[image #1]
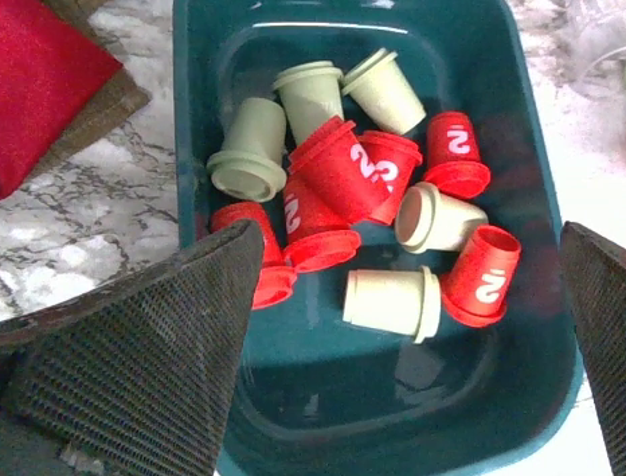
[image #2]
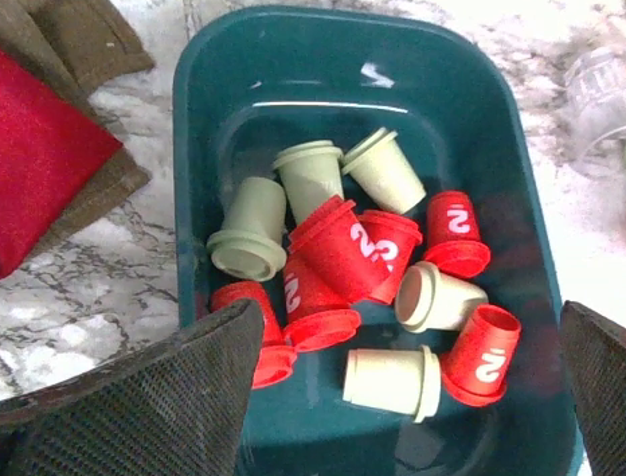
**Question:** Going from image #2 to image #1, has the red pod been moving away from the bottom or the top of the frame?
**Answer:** the bottom

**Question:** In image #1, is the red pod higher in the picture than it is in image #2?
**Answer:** yes

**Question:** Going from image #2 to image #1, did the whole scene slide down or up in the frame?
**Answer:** up

